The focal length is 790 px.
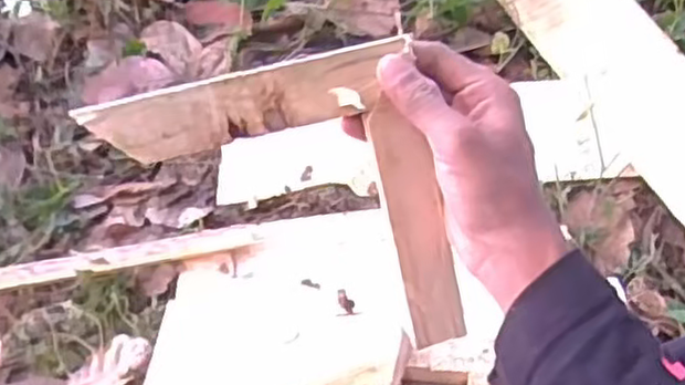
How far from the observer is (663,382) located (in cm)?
34.9

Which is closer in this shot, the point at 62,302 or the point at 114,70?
the point at 62,302

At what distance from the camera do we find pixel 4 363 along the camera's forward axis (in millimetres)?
678

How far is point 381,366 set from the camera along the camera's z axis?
568mm

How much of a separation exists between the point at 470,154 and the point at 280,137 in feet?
1.404

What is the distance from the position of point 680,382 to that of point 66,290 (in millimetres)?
542

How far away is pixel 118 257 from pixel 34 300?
8.8 cm

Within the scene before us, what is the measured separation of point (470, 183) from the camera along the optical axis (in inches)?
14.88

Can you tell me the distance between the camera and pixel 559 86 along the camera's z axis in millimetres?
720

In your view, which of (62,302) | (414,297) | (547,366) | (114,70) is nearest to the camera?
(547,366)

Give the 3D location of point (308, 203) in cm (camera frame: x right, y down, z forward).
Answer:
(-3.1, 1.0, 75.3)

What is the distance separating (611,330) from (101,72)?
644mm

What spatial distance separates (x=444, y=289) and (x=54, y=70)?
56.5 cm

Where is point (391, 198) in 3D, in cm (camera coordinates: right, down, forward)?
(2.7, 0.3, 42.7)

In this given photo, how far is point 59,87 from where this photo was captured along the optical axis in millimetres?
837

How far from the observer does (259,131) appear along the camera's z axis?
1.328 feet

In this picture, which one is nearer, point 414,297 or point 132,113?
point 132,113

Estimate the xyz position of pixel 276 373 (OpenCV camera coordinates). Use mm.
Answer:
(-47, 132, 578)

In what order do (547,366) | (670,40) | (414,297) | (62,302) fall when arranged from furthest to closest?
(670,40), (62,302), (414,297), (547,366)

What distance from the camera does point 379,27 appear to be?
2.825ft

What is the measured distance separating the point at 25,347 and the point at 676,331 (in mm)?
543

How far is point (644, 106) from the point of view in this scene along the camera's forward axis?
0.747 m

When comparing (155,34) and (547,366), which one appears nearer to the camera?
(547,366)
